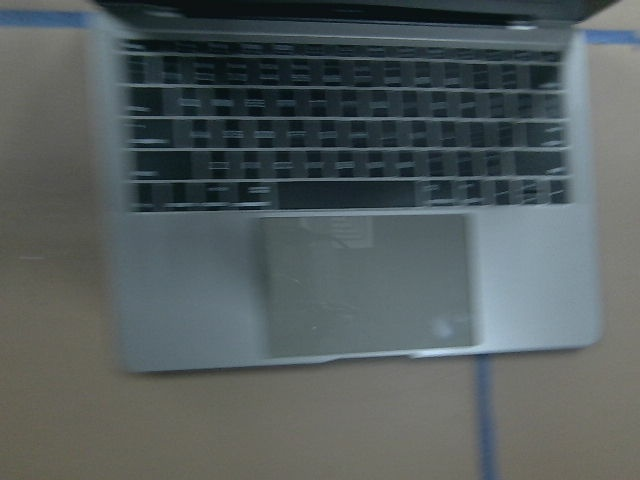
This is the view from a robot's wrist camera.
### Check whether the distance from the camera to the spot at column 620, row 334 is below 0.4 metres. Write 1 for yes and 0 for no.
1

### Estimate the distance that separates the spot at column 57, row 38 and the spot at column 620, row 334. Reply in plain English.
Straight line: 0.406 metres.

### What's the camera's distance to the spot at column 393, row 179? Reply in plain English.
0.294 metres.

### How far away does the spot at column 281, row 268 sit from the point where this was shot? Reply in plain English.
It's 0.286 metres away.

### Distance of the spot at column 281, row 268 relative to the spot at column 144, row 90? Reply in plain English.
It comes to 0.134 metres.

### I want to know how far the spot at column 208, row 105 is from the camera. Reply in plain English.
Maybe 0.280 metres.

### Kindly provide the distance between the spot at column 208, row 105 and the spot at column 21, row 386. Reply in plain English.
Roughly 0.198 metres.

